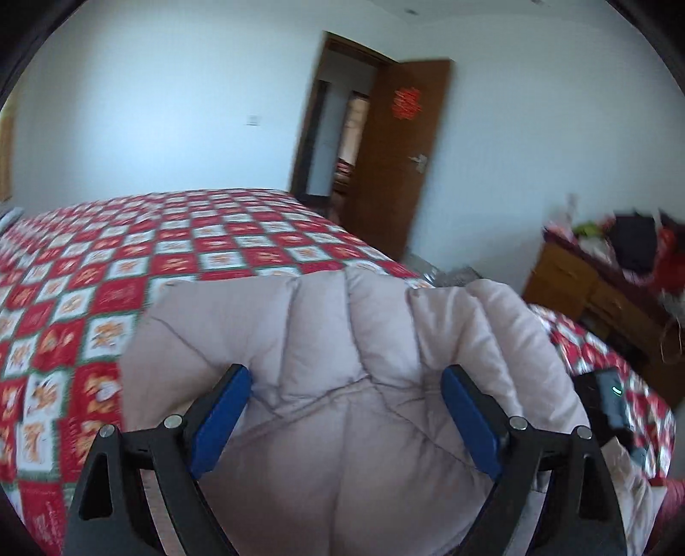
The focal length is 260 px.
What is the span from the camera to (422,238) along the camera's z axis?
7.350 feet

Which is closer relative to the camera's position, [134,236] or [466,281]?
[134,236]

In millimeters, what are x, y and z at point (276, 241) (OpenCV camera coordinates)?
(-163, -124, 598)

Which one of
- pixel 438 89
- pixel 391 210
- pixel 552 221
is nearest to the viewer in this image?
pixel 552 221

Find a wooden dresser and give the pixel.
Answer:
(600,291)

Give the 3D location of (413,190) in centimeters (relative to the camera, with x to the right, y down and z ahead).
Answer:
(57.8, -88.6, 209.0)

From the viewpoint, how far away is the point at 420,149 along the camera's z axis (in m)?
1.922

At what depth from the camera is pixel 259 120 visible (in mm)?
1701

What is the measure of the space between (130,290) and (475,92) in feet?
7.940

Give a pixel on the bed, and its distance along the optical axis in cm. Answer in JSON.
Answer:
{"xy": [129, 265], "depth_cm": 36.4}

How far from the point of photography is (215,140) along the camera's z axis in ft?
5.211

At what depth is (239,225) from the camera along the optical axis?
653 millimetres

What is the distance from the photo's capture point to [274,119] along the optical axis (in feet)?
5.772

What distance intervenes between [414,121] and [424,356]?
2406mm

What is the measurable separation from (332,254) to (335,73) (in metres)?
3.813

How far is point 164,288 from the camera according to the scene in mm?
338

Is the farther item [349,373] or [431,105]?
[431,105]

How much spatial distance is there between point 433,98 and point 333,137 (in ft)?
7.781

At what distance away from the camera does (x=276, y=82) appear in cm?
157.4
